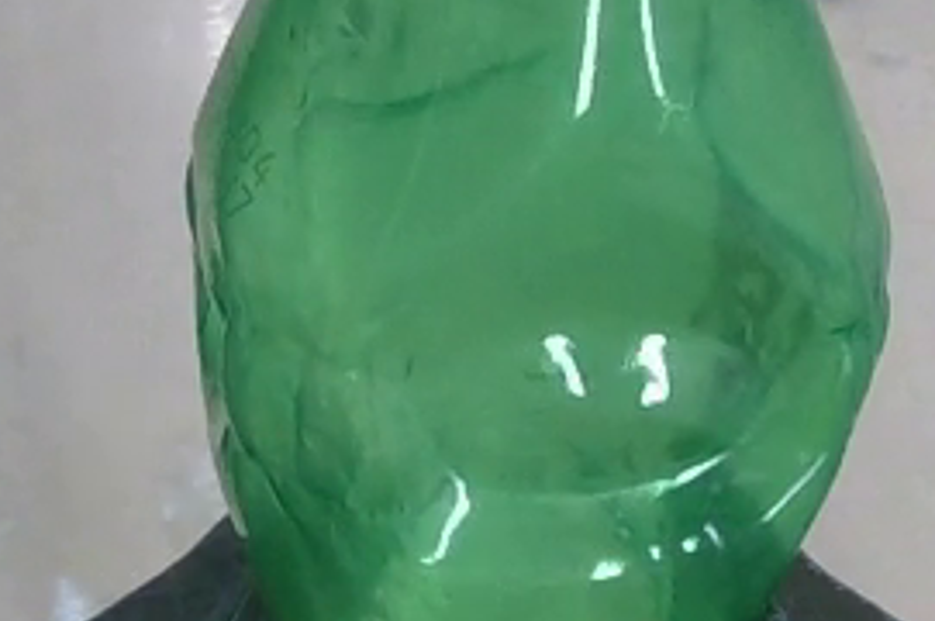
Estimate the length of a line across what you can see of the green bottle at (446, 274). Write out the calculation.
Real size ≈ 4.9 cm
Edges: (198, 274), (884, 274)
Size in the image = 884 - 198 = 686 px
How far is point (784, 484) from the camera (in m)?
0.097
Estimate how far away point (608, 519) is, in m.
0.091
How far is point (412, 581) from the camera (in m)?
0.092
